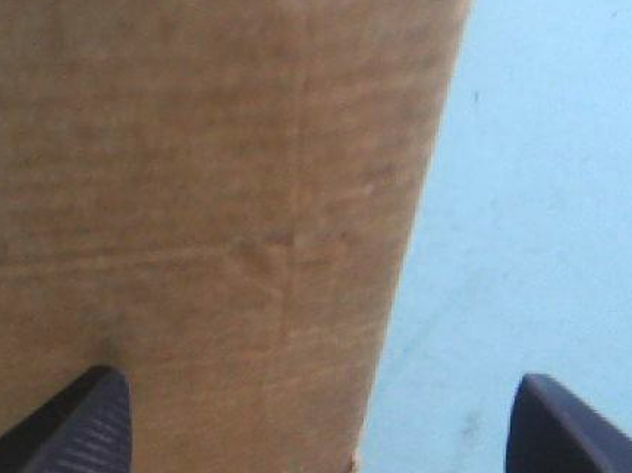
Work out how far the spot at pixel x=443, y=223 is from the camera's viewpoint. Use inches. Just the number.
11.2
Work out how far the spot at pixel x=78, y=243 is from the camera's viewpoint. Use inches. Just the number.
4.1
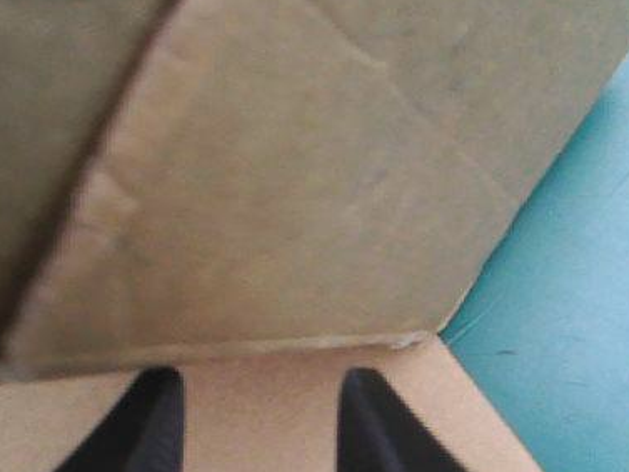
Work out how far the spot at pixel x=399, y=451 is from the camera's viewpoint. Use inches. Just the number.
3.8
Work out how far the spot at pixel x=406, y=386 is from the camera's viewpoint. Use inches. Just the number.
9.5
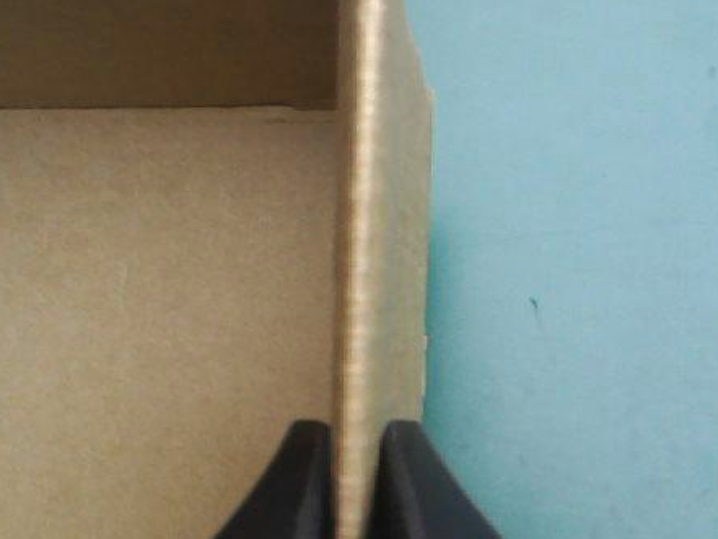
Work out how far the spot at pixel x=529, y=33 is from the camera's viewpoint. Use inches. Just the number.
9.7
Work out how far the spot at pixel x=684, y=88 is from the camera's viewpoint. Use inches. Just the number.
9.2
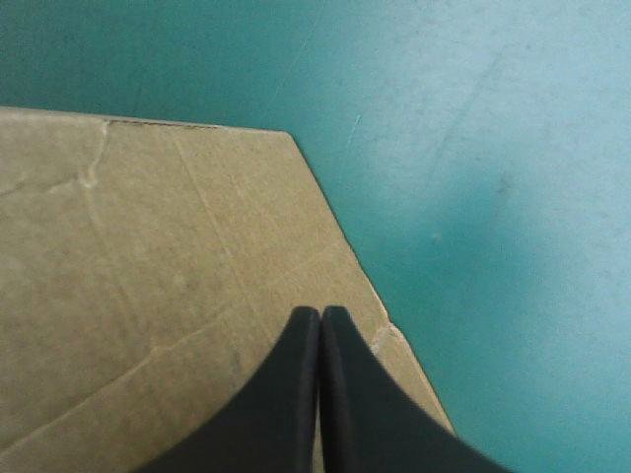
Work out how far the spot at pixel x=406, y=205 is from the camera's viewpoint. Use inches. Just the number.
9.0
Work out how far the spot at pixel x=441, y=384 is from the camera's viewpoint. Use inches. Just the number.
9.0
